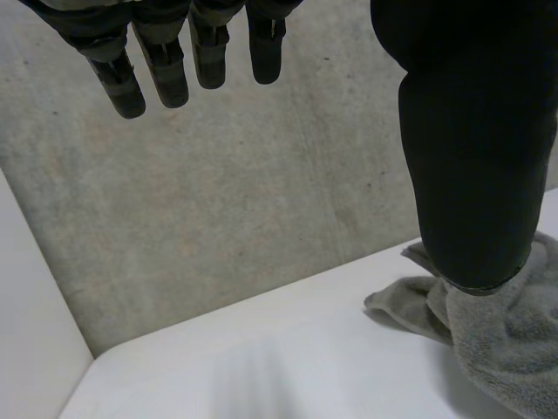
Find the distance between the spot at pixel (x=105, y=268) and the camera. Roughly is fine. 687 mm
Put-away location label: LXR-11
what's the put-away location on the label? LXR-11
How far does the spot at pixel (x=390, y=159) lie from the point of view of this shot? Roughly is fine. 739 mm
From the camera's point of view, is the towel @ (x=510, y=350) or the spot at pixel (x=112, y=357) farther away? the spot at pixel (x=112, y=357)
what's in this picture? A black robot hand reaches over a white surface with a crumpled grey cloth on it, against a mottled grey background.
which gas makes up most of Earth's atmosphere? Nitrogen
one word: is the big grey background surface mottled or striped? Mottled
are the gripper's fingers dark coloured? Yes, they're black.
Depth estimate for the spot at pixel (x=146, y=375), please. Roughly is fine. 570 mm
